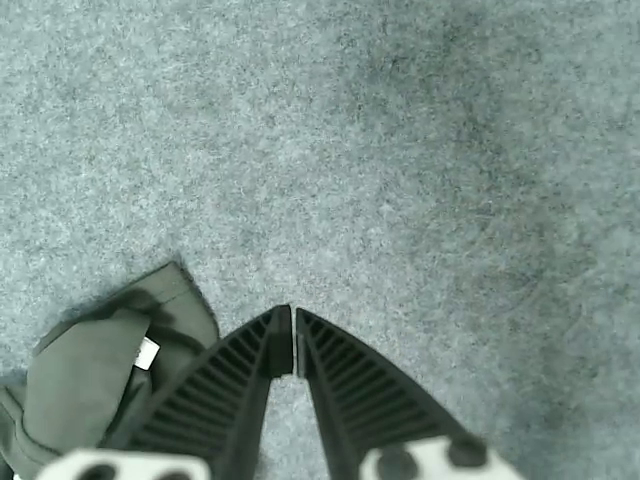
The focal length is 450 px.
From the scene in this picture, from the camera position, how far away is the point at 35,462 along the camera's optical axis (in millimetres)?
224

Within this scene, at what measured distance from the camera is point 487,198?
0.236m

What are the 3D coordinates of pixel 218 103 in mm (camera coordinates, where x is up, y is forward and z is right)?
(73, 241, -53)

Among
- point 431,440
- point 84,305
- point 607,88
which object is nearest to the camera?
point 431,440

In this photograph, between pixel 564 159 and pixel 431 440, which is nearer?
pixel 431 440

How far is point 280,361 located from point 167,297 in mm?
153

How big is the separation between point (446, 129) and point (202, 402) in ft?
0.629

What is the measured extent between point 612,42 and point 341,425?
9.29 inches

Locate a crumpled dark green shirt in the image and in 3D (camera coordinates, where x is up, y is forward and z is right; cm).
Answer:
(90, 380), at (-7.0, 22.9, -11.5)

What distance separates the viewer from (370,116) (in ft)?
0.774

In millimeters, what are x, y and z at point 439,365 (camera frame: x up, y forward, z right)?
(-69, 251, 67)

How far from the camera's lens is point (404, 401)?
0.086 metres

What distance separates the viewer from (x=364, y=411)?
8.6 centimetres

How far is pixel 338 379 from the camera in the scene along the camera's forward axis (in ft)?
0.317

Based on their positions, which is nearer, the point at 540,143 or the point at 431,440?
the point at 431,440

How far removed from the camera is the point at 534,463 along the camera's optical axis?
0.835 feet

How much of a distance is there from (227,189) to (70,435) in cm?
14.7

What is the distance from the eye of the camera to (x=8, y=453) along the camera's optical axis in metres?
0.232
